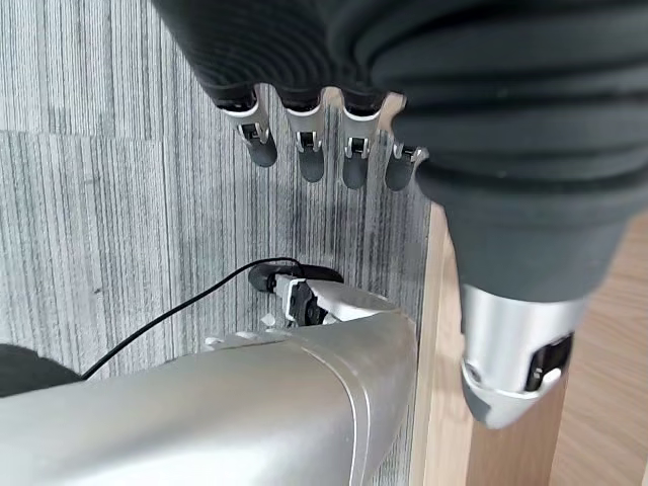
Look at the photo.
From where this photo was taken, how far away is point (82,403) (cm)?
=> 10.2 centimetres
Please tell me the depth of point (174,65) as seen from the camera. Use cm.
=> 54.0 centimetres
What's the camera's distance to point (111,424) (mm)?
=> 100 millimetres
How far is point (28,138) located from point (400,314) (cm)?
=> 64.2 centimetres
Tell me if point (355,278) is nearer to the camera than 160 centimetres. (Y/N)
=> Y
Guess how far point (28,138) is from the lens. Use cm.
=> 51.1 centimetres
